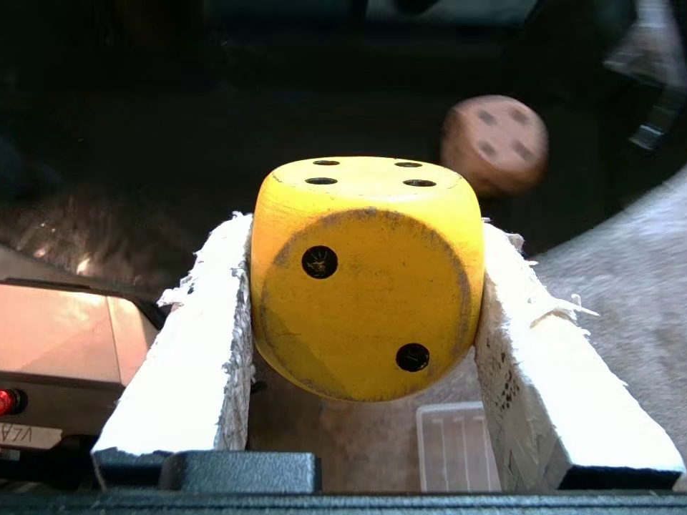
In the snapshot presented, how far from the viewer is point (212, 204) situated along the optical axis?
0.33 metres

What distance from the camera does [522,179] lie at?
0.30 meters

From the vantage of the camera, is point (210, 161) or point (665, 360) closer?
point (210, 161)

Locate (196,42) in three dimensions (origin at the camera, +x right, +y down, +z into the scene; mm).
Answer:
(-114, -165, 348)

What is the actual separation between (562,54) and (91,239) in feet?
1.26

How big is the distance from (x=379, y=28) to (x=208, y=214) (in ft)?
0.65

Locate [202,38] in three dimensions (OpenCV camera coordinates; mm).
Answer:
(-109, -169, 349)

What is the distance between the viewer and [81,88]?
334 mm

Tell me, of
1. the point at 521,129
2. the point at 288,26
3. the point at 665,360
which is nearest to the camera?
the point at 521,129

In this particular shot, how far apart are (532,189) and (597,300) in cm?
52.3

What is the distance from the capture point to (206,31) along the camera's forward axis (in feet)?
1.15

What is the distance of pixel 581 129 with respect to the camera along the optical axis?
0.36m

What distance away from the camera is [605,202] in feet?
1.16

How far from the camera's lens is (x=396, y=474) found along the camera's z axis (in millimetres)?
711

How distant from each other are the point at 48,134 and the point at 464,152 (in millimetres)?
296

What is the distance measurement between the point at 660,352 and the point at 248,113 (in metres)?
0.77

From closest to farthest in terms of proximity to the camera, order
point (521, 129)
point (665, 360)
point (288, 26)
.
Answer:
point (521, 129), point (288, 26), point (665, 360)

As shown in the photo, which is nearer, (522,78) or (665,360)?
(522,78)

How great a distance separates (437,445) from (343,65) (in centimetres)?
58.8

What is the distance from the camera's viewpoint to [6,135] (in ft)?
1.06

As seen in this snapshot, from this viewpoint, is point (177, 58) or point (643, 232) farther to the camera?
point (643, 232)

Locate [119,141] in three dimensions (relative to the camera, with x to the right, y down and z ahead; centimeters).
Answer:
(-16.5, -8.6, 33.0)

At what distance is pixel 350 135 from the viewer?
34.9 centimetres
